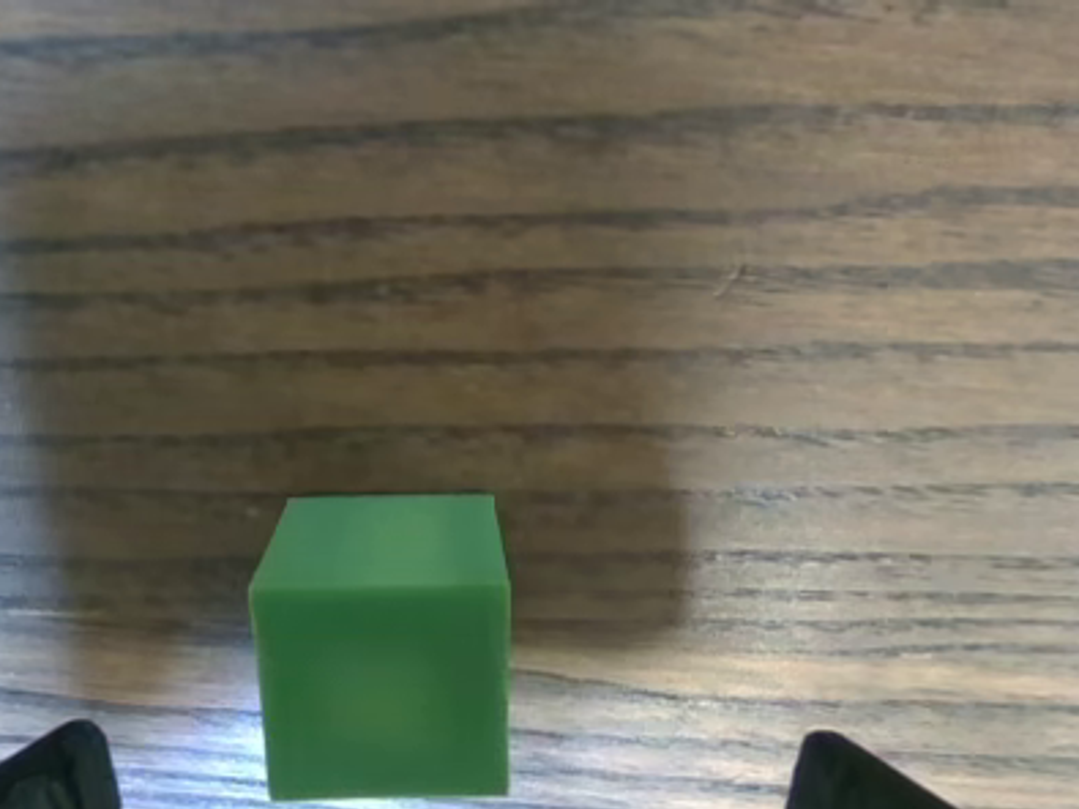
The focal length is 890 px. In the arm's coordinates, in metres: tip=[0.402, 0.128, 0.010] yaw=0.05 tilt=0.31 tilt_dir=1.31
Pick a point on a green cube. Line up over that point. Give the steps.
Green cube: pixel (383, 649)
Going straight down, the gripper lands at: (456, 766)
Error right in the picture ~ -0.006 m
Error up in the picture ~ 0.015 m
Picture right, in the arm's axes = (cos(yaw), sin(yaw)) = (cos(0.05), sin(0.05)) = (0.999, 0.050)
Picture up, in the arm's axes = (-sin(yaw), cos(yaw)) = (-0.050, 0.999)
Move = error right * picture right + error up * picture up = -0.006 * (0.999, 0.050) + 0.015 * (-0.050, 0.999) = (-0.007, 0.015) m
New position = tip + move = (0.402, 0.128) + (-0.007, 0.015) = (0.395, 0.143) m
Length of the move = sqrt((-0.007)**2 + 0.015**2) = 0.017 m
Lined up to begin with (within 0.02 m)? 0.017 < 0.02, so yes
